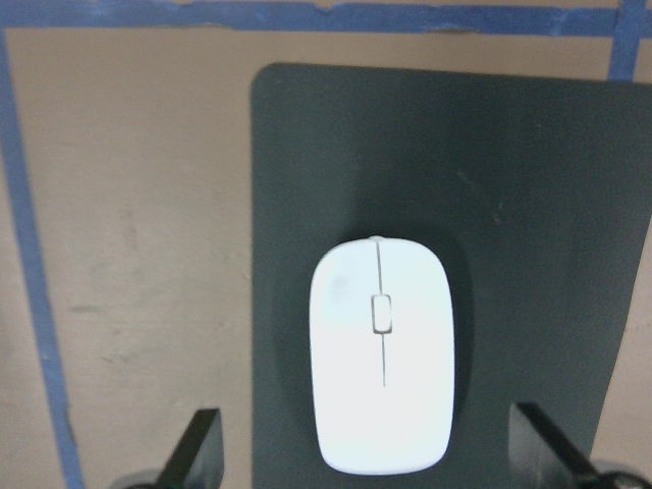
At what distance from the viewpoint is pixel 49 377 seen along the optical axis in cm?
21.4

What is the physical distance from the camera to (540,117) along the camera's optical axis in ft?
0.589

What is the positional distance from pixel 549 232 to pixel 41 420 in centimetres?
24.5

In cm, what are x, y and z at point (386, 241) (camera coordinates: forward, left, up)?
(18.0, -2.1, 0.0)

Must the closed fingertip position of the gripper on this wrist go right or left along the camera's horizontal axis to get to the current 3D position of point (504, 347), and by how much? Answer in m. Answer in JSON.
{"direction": "right", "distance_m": 0.066}

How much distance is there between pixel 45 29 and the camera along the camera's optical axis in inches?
6.74

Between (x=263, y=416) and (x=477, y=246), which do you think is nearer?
(x=477, y=246)

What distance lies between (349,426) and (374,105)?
0.125m

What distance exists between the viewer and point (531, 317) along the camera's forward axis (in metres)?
0.204

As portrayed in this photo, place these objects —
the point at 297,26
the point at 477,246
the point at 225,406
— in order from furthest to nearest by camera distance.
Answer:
1. the point at 225,406
2. the point at 477,246
3. the point at 297,26

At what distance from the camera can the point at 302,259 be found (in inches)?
7.76

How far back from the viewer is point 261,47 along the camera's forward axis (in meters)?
0.173

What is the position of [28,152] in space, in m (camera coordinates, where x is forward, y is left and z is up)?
(0.184, 0.120, 0.035)

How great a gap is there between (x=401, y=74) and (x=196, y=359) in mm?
149

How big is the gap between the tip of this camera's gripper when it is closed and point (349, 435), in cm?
3.1

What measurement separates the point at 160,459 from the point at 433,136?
0.197 metres

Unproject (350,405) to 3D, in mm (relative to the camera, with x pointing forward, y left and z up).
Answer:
(183, -7, -64)

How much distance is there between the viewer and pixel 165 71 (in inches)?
6.91

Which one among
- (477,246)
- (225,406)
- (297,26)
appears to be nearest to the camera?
(297,26)

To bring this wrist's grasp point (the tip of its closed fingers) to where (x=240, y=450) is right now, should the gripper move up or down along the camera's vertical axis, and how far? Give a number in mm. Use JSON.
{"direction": "down", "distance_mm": 41}

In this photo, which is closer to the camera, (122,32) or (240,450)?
(122,32)

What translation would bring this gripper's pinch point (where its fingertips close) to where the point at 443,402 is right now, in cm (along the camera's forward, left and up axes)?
(2.3, -3.3, -0.3)

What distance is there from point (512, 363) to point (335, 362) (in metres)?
0.086

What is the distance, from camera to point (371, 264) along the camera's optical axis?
0.177 m

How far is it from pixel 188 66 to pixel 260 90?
0.090 ft

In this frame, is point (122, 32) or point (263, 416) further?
point (263, 416)

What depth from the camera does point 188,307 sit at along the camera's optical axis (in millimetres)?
204
